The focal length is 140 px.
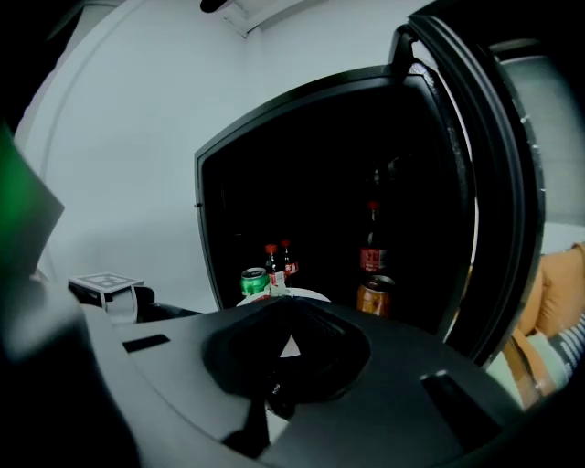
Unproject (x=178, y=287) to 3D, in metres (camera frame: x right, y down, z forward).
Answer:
(-0.418, 0.203, 0.400)

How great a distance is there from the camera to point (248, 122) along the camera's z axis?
14.4 cm

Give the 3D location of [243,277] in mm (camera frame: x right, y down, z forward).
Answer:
(-95, 87, 250)

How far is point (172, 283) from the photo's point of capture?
38.2 cm

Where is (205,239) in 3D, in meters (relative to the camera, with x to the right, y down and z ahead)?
(-0.159, 0.014, 0.226)

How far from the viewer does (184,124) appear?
378 mm

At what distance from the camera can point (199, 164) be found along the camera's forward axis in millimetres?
205

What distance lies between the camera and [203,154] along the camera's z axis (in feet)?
0.65

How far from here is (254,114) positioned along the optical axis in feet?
0.45

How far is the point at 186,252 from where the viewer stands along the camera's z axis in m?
0.43

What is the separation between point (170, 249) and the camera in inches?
15.11

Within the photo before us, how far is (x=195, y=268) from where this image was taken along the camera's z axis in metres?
0.45
